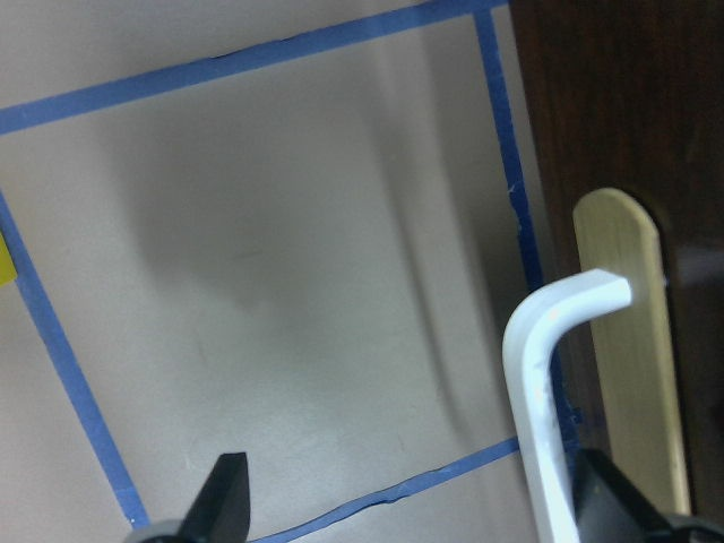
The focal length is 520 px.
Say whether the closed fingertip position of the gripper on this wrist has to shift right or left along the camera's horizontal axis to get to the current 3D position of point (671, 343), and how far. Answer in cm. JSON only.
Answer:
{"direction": "right", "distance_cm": 8.0}

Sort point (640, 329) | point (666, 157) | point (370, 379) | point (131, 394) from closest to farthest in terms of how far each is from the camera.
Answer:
point (666, 157), point (640, 329), point (131, 394), point (370, 379)

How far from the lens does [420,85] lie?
0.260 metres

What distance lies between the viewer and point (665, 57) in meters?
0.133

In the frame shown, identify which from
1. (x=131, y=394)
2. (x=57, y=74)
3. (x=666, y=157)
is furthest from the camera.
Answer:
(x=131, y=394)

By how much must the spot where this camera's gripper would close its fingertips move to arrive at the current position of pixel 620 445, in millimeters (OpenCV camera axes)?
(84, 7, 38)

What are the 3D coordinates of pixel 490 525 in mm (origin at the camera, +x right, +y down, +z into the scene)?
(76, 153, 319)

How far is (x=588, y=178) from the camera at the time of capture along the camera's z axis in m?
0.171

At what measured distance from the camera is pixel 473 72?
26.4 cm

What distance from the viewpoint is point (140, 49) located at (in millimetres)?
229

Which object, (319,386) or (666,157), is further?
(319,386)

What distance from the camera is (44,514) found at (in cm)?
25.8

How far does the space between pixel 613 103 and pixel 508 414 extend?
20.4cm

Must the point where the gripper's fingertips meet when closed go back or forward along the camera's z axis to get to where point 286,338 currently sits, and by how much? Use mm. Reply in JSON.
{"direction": "forward", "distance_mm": 108}

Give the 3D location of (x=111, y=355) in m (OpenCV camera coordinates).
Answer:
(-0.121, 0.039, 0.251)

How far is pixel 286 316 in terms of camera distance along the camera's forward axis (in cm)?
26.7

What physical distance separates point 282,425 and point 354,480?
0.054 m

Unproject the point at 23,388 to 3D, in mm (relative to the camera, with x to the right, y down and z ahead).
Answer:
(-160, 54, 245)

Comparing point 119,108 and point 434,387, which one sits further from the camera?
point 434,387

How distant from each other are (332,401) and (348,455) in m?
0.034

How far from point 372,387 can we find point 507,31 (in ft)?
0.646

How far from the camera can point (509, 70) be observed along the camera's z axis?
10.55 inches

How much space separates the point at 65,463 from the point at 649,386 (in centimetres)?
26.0

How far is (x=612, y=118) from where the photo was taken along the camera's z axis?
0.154 metres

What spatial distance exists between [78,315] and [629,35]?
24.4 cm

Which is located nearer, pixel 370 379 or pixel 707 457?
pixel 707 457

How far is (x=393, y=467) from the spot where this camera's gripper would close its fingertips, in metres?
0.146
